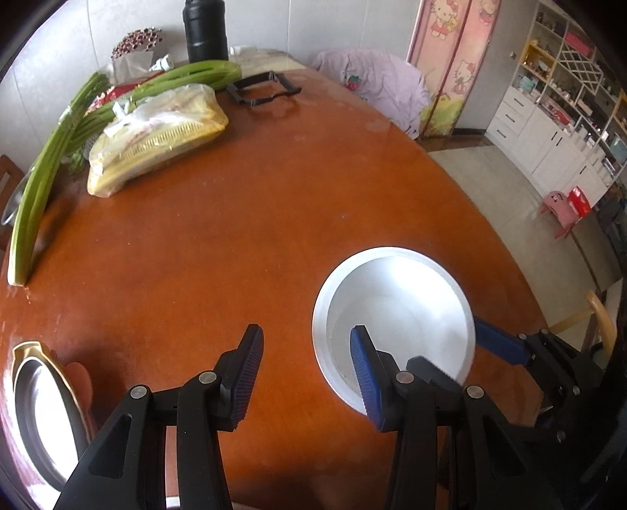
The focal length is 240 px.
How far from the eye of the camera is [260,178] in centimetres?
25.7

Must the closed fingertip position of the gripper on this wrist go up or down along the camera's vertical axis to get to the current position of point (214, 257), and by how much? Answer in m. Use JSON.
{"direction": "up", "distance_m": 0.045}

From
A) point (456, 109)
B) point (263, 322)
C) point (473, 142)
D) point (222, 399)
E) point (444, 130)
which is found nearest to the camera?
point (222, 399)

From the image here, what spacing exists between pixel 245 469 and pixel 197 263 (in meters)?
0.179

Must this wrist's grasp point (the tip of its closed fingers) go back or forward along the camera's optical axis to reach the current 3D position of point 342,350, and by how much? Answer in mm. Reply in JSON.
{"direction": "forward", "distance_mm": 39}

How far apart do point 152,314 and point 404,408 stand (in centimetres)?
20.3

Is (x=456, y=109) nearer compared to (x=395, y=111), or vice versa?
(x=395, y=111)

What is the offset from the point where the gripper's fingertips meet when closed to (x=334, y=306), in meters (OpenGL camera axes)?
(0.017, 0.010, -0.023)

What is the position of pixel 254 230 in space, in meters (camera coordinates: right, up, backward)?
(-0.052, 0.036, -0.223)

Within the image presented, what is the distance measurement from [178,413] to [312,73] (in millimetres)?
656

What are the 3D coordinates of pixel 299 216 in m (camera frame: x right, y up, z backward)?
(-0.009, 0.051, -0.233)

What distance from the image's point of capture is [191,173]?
259 millimetres

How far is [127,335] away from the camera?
6.54 inches

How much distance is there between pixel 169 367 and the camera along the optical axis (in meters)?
0.159

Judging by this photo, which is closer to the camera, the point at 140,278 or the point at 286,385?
the point at 286,385

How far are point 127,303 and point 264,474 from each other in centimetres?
18.9

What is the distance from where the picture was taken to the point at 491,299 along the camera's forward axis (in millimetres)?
202

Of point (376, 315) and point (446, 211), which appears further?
point (446, 211)

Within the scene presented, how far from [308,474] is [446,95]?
2192mm

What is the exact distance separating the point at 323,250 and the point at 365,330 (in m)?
0.114

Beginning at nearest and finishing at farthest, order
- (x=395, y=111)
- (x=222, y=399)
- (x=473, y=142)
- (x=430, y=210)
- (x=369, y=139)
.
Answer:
(x=222, y=399), (x=430, y=210), (x=369, y=139), (x=395, y=111), (x=473, y=142)

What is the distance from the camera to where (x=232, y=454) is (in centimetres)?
13.3

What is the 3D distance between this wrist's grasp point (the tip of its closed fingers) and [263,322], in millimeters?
64

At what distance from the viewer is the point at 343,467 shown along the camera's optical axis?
0.435 ft

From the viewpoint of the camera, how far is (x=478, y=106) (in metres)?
1.528

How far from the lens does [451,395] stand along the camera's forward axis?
6.9cm

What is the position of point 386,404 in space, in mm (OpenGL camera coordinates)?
(26, -45, -68)
